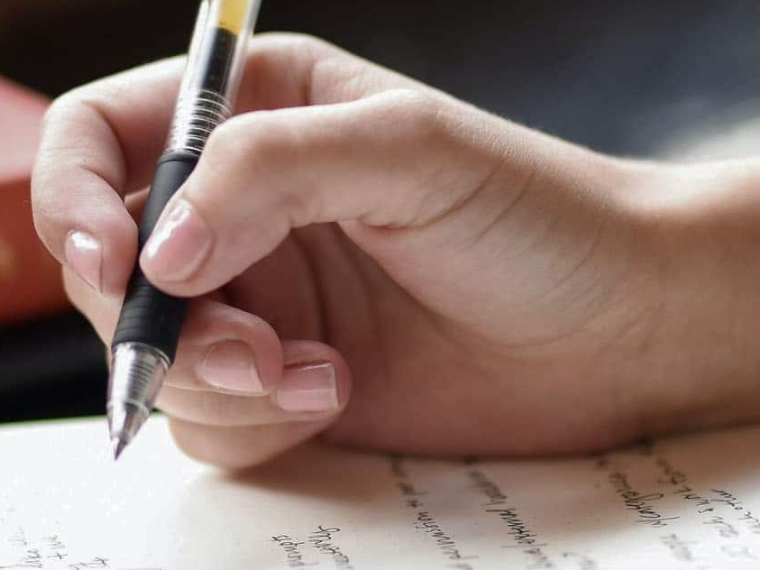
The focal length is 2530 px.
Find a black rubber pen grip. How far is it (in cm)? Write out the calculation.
Pixel: (143, 293)
Endpoints: (145, 343), (171, 153)
Size in the image = √((171 − 145)² + (343 − 153)²) = 192 px
Actual size ≈ 3.5 cm
Depth = focal length × actual size ÷ size in the image = 2530 × 3.5 ÷ 192 = 46.1 cm
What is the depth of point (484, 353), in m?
0.502
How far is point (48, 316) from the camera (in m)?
0.555
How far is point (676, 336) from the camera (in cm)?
50.0
